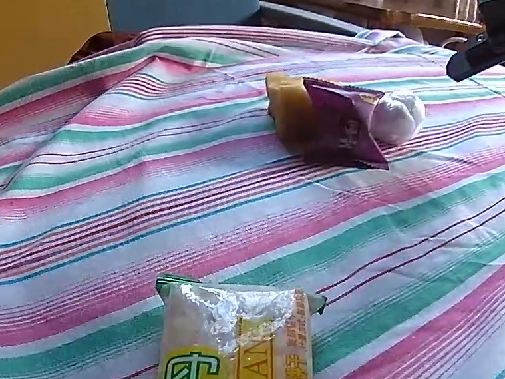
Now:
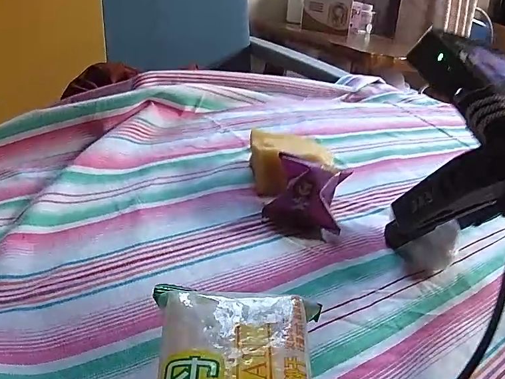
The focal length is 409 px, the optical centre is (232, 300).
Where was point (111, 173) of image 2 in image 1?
[113, 129]
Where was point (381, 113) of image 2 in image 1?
[405, 63]
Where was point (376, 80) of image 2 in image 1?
[395, 34]
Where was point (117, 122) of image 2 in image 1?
[119, 79]
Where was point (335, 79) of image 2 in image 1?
[353, 34]
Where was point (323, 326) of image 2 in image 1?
[370, 281]
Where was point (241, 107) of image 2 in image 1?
[255, 60]
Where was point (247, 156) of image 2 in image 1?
[264, 103]
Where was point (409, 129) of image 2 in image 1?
[435, 77]
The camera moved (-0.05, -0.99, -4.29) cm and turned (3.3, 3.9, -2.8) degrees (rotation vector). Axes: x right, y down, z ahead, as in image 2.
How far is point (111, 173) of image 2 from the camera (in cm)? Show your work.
In image 1: (113, 129)
Lens distortion: too large to triangulate
Depth ≈ 32.2 cm
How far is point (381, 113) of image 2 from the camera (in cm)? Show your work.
In image 1: (405, 63)
Lens distortion: too large to triangulate
Depth ≈ 51.9 cm
